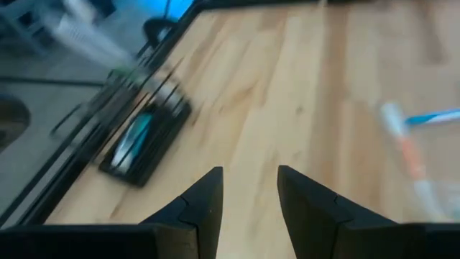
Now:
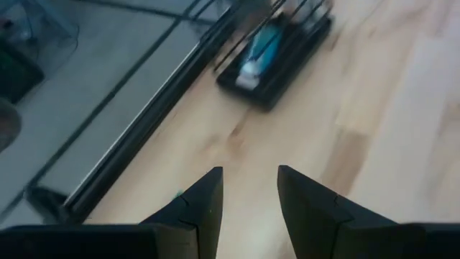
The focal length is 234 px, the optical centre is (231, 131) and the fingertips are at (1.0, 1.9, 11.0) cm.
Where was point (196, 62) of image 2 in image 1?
[76, 162]
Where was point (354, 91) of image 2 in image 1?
[206, 159]
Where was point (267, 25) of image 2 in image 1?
[141, 114]
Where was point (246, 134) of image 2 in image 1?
[125, 210]
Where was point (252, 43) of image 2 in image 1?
[127, 131]
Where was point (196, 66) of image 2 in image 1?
[76, 165]
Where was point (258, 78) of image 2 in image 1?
[135, 159]
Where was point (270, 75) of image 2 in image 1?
[142, 156]
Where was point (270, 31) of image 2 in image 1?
[145, 118]
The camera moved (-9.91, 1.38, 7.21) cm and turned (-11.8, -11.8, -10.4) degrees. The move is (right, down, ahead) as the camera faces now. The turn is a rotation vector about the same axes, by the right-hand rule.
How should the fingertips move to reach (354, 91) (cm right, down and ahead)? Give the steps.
In image 1: (206, 159)
Lens distortion: small
Without the rotation = (206, 159) rotated by (11.8, 11.8, 10.4) degrees = (254, 110)
Parallax in x = 254 - 354 = -100 px
Pixels from centre = 254 - 231 = 23 px
Depth = (focal length * move right - pixels from centre * move ahead) / parallax = (234 * (-9.91) - 23 * 7.21) / (-100) = (-2318.94 - 165.83) / (-100) = -2484.77 / (-100) = 24.8 cm
Right of the camera: about 13.2 cm
Down from the camera: about -4.4 cm
From the fingertips = (right, down, depth) - fingertips = (13.2, -4.4, 24.8) - (1.0, 1.9, 11.0) = (12.2, -6.3, 13.8) cm
Is that point where the fingertips would close? no
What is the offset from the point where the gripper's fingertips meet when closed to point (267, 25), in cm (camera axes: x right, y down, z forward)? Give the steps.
In image 1: (141, 114)
Lens distortion: small
Without the rotation = (141, 114) rotated by (11.8, 11.8, 10.4) degrees = (199, 55)
Parallax in x = 199 - 267 = -68 px
Pixels from centre = 199 - 231 = -32 px
Depth = (focal length * move right - pixels from centre * move ahead) / parallax = (234 * (-9.91) - (-32) * 7.21) / (-68) = (-2318.94 - (-230.72)) / (-68) = -2088.22 / (-68) = 30.7 cm
Right of the camera: about 4.8 cm
Down from the camera: about -14.1 cm
From the fingertips = (right, down, depth) - fingertips = (4.8, -14.1, 30.7) - (1.0, 1.9, 11.0) = (3.8, -16.0, 19.7) cm
Is that point where the fingertips would close? no
